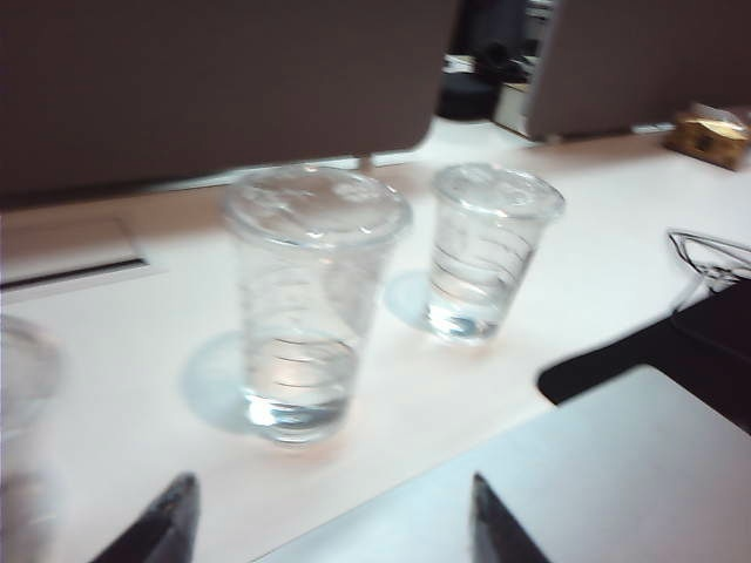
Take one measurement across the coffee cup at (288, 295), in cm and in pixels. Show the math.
Real size ≈ 16.2 cm
Edges: (247, 415), (332, 168)
Apparent size = √((332 − 247)² + (415 − 168)²) = 261 px
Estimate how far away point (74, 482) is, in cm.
27.8
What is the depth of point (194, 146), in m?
0.56
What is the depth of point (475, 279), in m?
0.39
